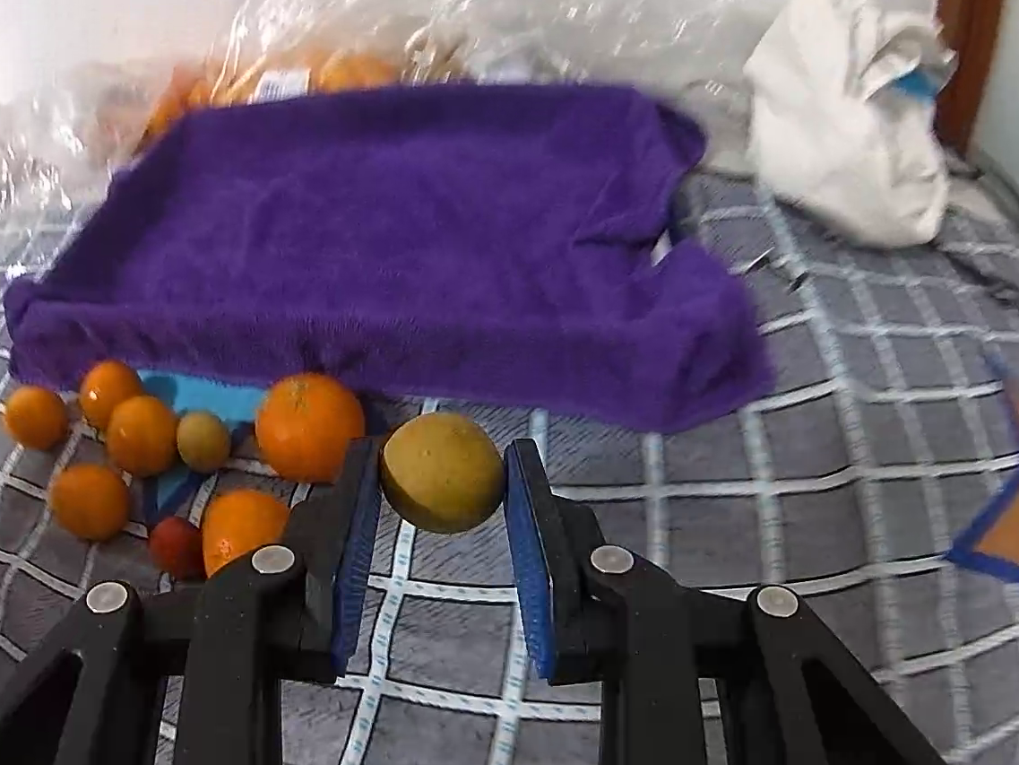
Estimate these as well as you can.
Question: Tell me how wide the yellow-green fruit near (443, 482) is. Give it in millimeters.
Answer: 25 mm

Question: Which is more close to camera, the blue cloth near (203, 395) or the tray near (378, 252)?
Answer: the blue cloth

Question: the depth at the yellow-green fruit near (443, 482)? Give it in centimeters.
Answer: 10.2 cm

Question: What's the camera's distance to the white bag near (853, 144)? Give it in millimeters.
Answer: 211 mm

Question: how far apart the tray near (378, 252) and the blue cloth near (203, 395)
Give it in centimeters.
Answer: 11.1 cm

